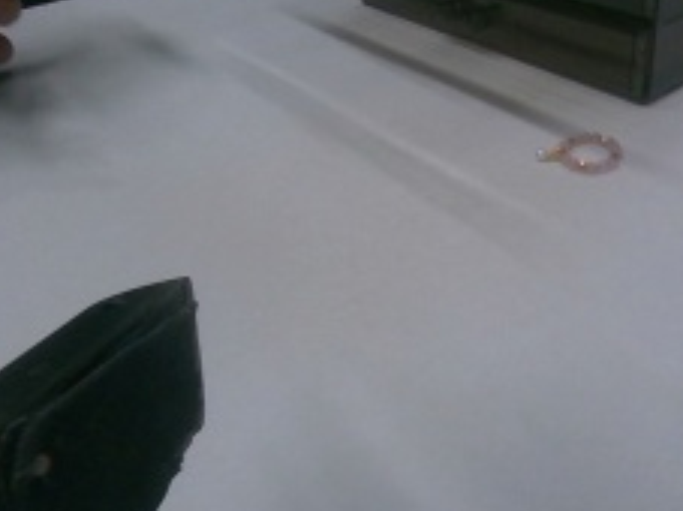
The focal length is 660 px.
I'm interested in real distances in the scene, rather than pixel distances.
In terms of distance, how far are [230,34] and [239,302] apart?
0.262 m

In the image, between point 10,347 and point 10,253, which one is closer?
point 10,347

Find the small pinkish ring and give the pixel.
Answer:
(585,148)

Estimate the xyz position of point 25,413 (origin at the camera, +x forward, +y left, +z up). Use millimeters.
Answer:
(64, 28, -14)

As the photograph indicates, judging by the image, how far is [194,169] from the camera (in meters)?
0.300

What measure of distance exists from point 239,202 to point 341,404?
11.7 cm

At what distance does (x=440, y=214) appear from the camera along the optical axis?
24.1 centimetres

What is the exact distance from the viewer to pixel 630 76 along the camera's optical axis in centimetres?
27.5

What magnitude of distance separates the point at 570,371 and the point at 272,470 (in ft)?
0.272

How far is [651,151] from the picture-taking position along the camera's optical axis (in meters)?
0.249

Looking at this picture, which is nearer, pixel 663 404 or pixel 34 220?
pixel 663 404

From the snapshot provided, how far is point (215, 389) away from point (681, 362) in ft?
0.432

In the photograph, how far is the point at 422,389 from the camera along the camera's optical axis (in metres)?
0.179

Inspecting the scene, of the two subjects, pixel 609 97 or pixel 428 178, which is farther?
pixel 609 97

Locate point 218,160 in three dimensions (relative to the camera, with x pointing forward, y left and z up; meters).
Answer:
(0.303, 0.053, 0.042)

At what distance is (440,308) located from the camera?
0.663 ft

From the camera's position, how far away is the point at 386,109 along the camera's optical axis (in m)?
0.316

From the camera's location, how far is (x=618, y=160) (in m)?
0.248
